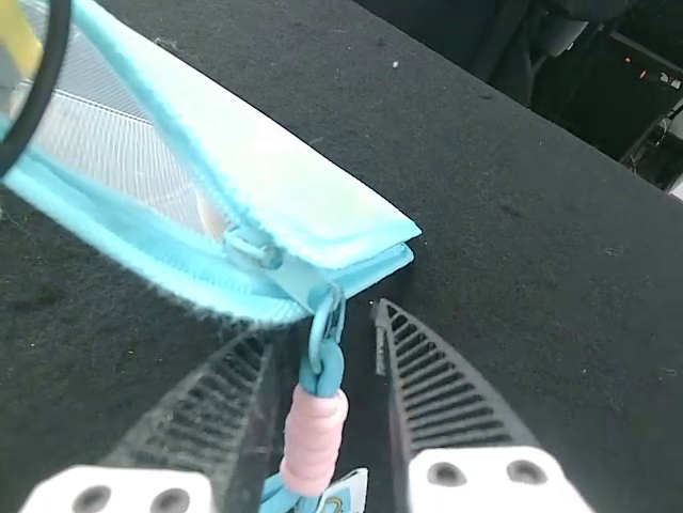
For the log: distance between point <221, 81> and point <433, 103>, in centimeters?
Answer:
15.8 cm
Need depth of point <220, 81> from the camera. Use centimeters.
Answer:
32.8 cm
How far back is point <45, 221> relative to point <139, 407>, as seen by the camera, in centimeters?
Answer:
3.8 cm
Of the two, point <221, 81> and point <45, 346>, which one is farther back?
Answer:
point <221, 81>
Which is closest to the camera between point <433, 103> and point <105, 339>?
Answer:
point <105, 339>
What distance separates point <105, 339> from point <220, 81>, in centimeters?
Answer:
19.5 cm
